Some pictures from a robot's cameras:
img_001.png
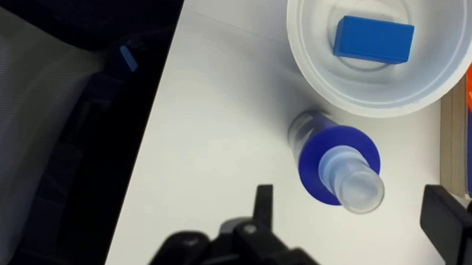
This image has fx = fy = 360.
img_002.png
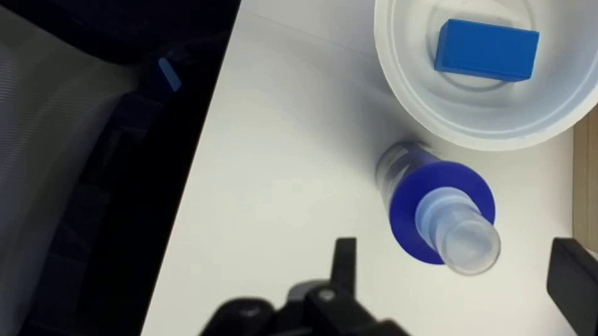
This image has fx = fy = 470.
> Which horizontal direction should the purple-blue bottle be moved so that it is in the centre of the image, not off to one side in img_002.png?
left
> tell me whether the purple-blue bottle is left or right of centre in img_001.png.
right
